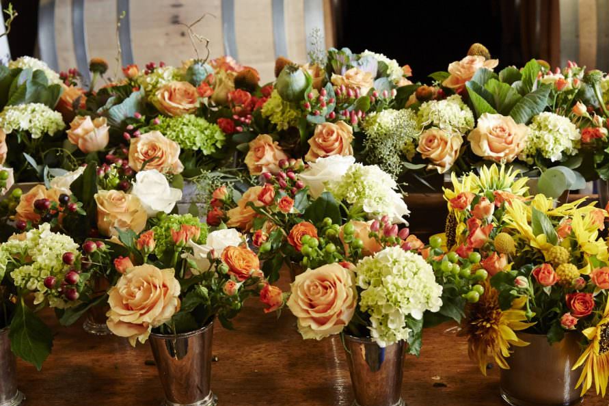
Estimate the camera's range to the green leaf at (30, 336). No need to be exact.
Around 138 centimeters.
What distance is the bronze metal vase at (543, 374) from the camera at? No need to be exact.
Around 132 centimeters.
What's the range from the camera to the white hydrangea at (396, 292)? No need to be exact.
Around 123 centimeters.
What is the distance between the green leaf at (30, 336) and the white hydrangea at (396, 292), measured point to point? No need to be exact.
Around 49 centimeters.
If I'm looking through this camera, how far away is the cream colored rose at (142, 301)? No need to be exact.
Around 129 centimeters.
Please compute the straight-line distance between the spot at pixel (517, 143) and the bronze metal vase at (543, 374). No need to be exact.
Around 58 centimeters.
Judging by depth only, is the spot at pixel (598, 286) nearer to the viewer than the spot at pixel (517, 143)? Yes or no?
Yes.
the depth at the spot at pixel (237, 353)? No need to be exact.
Around 154 centimeters.
